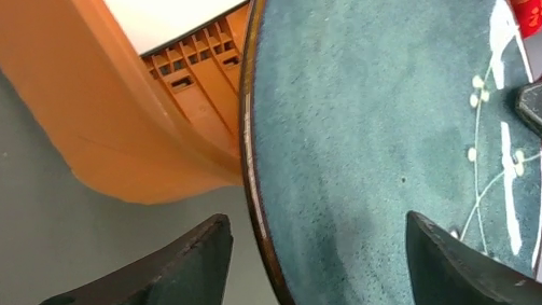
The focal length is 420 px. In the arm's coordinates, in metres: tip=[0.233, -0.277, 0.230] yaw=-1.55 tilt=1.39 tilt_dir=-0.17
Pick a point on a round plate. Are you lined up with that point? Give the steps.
Round plate: at (386, 66)
Where the gripper would land if it went straight down: (316, 223)
Offset right in the image ≈ 0.015 m
Offset up in the image ≈ 0.064 m
Image right, in the arm's axes = (cos(yaw), sin(yaw)) = (cos(-1.55), sin(-1.55)) = (0.021, -1.000)
Image up, in the arm's axes = (-sin(yaw), cos(yaw)) = (1.000, 0.021)
Move = offset right × image right + offset up × image up = 0.015 × (0.021, -1.000) + 0.064 × (1.000, 0.021) = (0.064, -0.014) m
New position = tip + move = (0.233, -0.277) + (0.064, -0.014) = (0.297, -0.291) m
Length of the move = √(0.064² + (-0.014)²) = 0.066 m
Lined up (within 0.02 m)? 0.066 ≥ 0.02, so no
